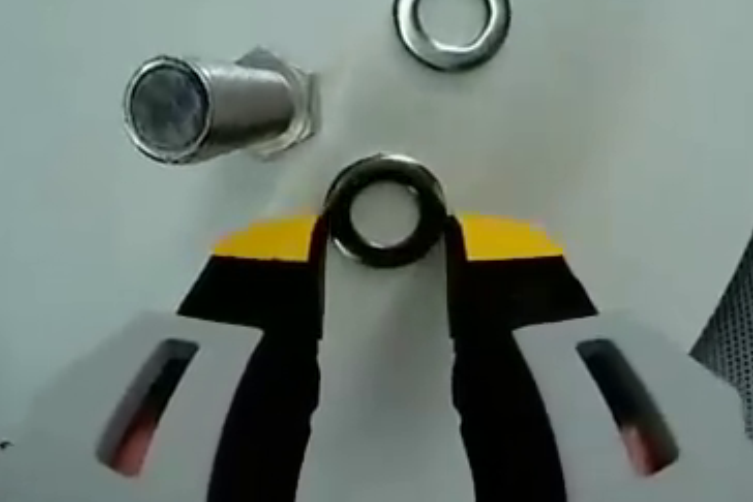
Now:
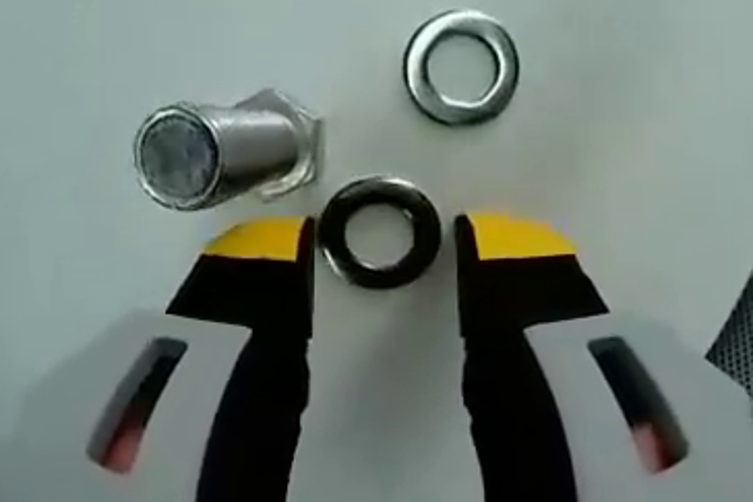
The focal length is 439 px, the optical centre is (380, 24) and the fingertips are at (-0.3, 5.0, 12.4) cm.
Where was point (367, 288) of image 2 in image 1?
[374, 268]
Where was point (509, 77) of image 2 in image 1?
[501, 21]
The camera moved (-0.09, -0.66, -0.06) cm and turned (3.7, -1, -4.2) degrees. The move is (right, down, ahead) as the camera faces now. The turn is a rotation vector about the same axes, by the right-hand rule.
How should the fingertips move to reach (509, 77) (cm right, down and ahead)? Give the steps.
In image 1: (501, 21)
Lens distortion: too large to triangulate
Depth: about 13.1 cm
Right of the camera: about 4.0 cm
Down from the camera: about 1.6 cm
From the fingertips = (right, down, depth) - fingertips = (4.0, 1.6, 13.1) - (-0.3, 5.0, 12.4) = (4.3, -3.4, 0.7) cm
Is that point where the fingertips would close? no
